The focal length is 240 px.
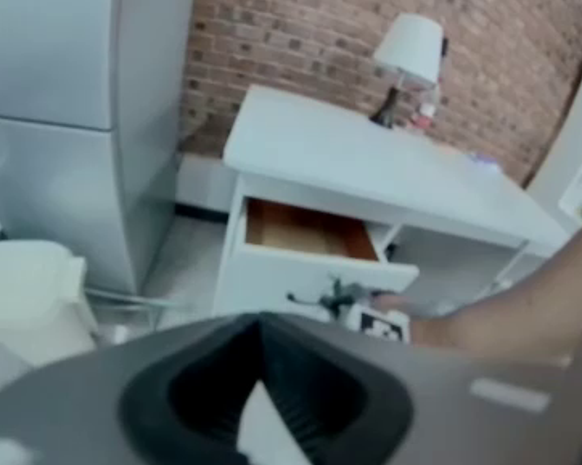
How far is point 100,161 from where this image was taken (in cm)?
38.1

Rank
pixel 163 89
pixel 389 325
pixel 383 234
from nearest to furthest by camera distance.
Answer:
pixel 389 325
pixel 383 234
pixel 163 89

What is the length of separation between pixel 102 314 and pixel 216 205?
0.712 m

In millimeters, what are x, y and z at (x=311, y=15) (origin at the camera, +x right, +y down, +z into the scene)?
(100, -764, 663)

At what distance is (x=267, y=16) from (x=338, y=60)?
31.4 centimetres

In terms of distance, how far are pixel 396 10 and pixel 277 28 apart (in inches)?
18.41

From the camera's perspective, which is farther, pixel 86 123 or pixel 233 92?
pixel 233 92

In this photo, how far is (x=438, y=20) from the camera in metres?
0.686

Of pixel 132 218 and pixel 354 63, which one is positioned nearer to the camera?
pixel 132 218

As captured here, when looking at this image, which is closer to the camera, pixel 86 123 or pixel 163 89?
pixel 86 123

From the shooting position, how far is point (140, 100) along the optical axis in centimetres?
44.5

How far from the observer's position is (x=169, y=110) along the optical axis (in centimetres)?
67.9

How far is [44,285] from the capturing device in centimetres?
37.0

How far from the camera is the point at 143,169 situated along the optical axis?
23.30 inches

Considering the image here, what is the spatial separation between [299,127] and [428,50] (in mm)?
479

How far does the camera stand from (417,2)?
0.640 m

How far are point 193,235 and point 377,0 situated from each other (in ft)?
4.195

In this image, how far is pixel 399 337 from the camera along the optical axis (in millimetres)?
245

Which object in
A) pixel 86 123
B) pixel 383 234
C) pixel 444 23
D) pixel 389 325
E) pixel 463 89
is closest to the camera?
pixel 389 325

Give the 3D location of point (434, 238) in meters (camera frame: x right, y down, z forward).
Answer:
(0.560, 0.037, 0.904)

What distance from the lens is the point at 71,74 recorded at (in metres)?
0.257

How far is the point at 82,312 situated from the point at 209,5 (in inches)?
43.19

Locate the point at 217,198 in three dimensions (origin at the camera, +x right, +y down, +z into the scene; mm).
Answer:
(-361, -163, 1150)
